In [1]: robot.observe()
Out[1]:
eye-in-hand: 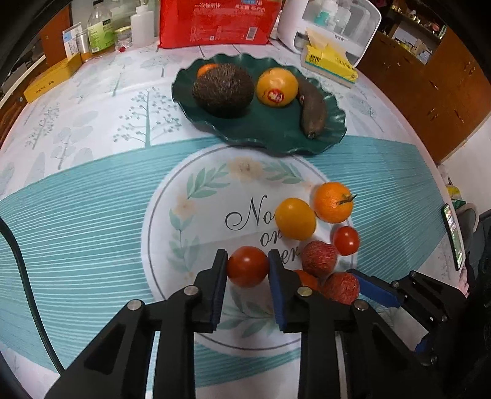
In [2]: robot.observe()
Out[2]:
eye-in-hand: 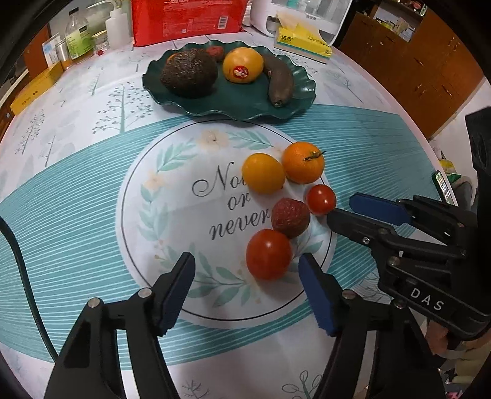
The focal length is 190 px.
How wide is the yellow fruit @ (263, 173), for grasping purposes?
roughly 3.7 cm
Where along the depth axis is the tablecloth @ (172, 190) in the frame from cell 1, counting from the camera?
roughly 15.9 cm
